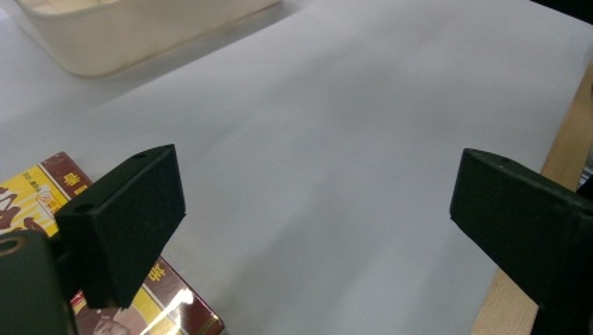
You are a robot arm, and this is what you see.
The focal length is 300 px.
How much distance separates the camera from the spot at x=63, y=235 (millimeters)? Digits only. 61
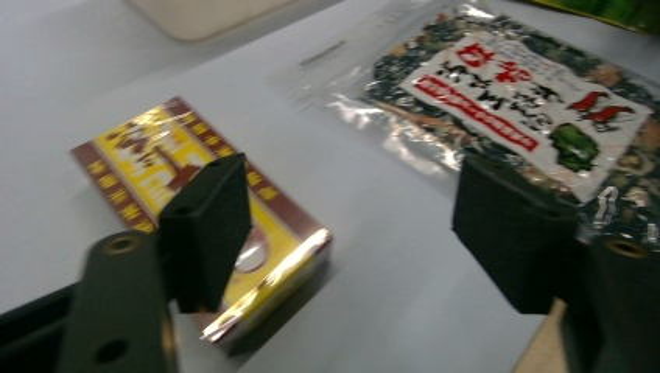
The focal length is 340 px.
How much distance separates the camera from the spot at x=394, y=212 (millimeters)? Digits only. 174
